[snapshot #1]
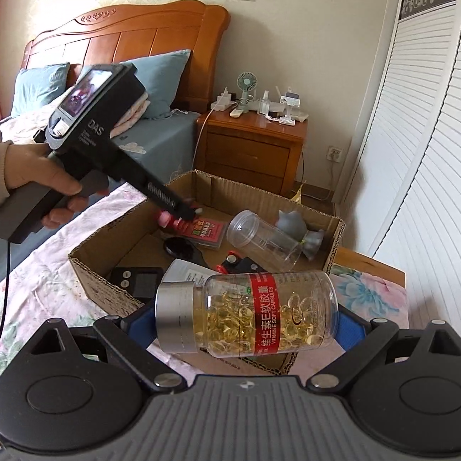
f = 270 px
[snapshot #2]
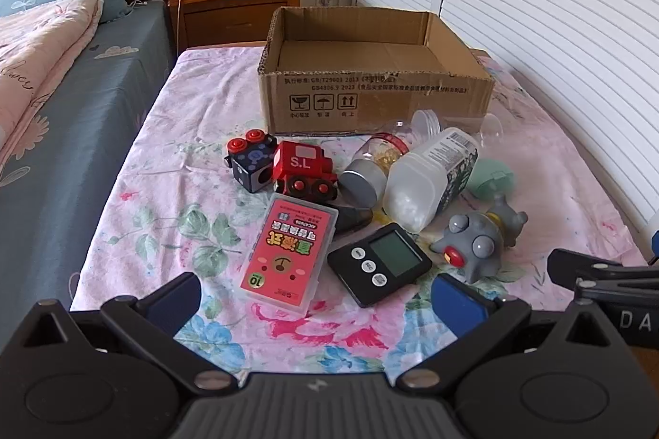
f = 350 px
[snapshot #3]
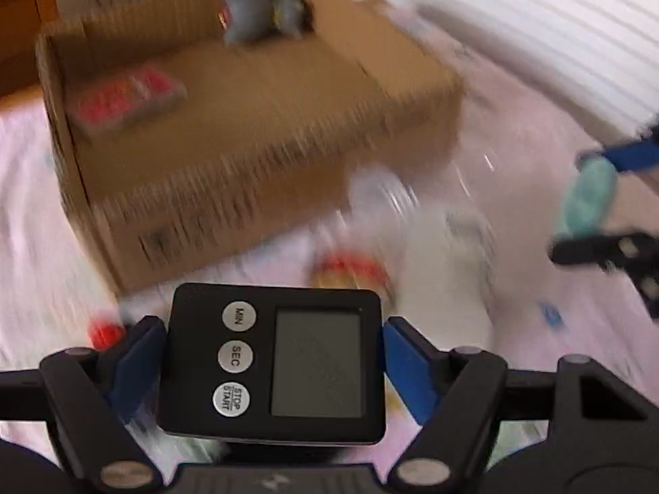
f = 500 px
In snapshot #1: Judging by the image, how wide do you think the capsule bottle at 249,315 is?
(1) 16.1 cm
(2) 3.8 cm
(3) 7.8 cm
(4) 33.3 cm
2
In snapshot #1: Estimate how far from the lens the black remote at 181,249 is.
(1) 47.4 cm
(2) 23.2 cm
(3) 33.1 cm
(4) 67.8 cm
3
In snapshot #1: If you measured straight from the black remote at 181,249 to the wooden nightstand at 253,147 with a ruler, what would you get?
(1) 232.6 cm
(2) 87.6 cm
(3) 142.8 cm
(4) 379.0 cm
2
